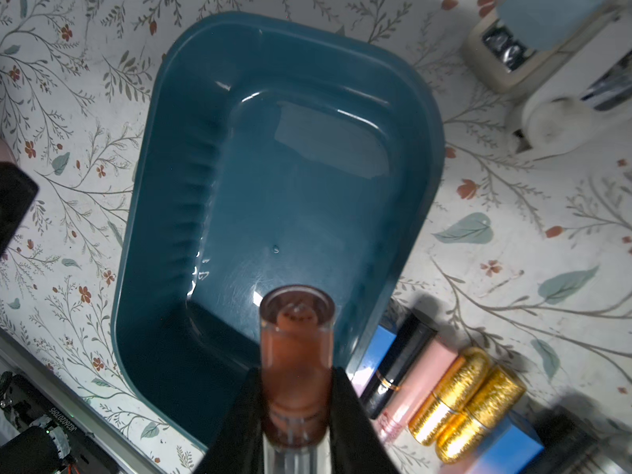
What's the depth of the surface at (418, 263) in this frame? 18.9 cm
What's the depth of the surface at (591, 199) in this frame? 16.1 cm
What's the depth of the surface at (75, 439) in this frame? 31.2 cm
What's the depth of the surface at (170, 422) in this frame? 18.4 cm
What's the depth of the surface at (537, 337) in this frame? 17.8 cm
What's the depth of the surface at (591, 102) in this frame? 13.4 cm
